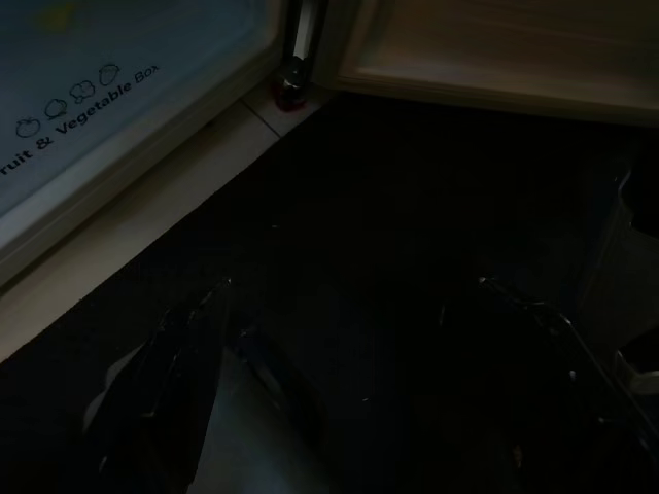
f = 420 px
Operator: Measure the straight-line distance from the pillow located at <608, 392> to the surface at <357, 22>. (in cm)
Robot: The camera can't see the pillow from here.
